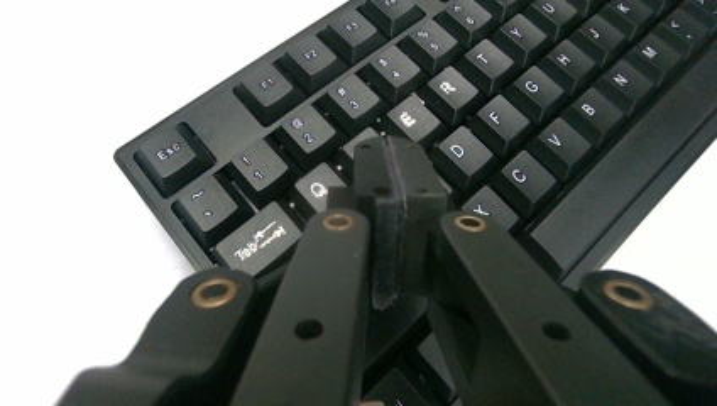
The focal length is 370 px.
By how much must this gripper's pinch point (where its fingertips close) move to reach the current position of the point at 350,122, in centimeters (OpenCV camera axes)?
(-0.7, -2.1, 1.1)

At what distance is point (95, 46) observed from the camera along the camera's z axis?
5.81 inches

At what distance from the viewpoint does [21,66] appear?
0.469ft

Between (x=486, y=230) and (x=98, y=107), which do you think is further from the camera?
(x=98, y=107)

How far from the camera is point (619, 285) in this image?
6.2 centimetres

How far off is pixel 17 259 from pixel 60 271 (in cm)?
1.5

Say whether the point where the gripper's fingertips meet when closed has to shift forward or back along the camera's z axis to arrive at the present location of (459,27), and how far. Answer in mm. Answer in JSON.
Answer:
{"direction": "forward", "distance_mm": 25}

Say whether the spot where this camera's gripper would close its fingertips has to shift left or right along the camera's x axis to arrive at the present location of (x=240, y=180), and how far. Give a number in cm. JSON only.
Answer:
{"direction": "left", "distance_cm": 4.0}

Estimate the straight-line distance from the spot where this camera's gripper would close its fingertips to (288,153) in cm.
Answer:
3.1

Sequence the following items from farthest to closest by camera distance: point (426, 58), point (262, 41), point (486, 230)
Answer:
point (262, 41)
point (426, 58)
point (486, 230)

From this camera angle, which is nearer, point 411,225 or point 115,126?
point 411,225

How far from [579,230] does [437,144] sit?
0.051 m

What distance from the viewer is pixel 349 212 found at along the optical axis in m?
0.082

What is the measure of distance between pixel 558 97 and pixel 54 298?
17.8 centimetres

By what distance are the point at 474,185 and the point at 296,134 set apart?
0.058 metres

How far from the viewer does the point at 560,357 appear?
1.89 inches

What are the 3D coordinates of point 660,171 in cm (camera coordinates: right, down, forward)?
(10.1, -1.1, 12.2)

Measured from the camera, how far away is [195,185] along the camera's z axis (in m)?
0.111

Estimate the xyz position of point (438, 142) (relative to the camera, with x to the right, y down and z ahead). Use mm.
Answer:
(26, -20, 121)

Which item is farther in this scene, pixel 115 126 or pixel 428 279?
pixel 115 126

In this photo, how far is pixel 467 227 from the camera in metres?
0.077

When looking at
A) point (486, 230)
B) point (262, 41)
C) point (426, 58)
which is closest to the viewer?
point (486, 230)

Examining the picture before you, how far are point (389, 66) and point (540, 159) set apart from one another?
0.059 m

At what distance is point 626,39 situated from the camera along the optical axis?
0.136 m

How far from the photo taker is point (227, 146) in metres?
0.116

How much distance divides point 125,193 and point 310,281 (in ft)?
0.328

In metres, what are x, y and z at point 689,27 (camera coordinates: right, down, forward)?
(0.125, -0.066, 0.138)
